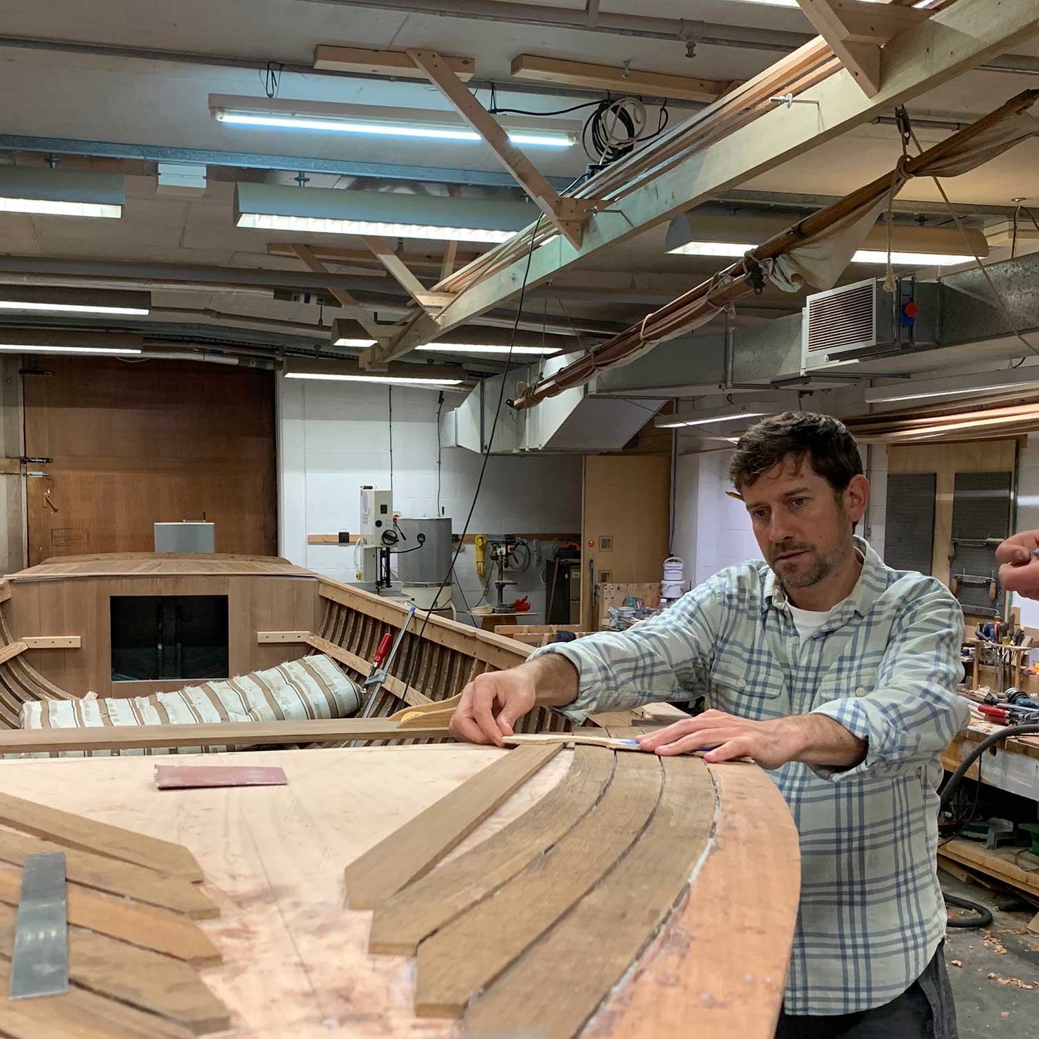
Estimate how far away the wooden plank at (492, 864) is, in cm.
114.7
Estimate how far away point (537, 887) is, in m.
1.023
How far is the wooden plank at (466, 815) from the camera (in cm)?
125.5
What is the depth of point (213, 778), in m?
1.562
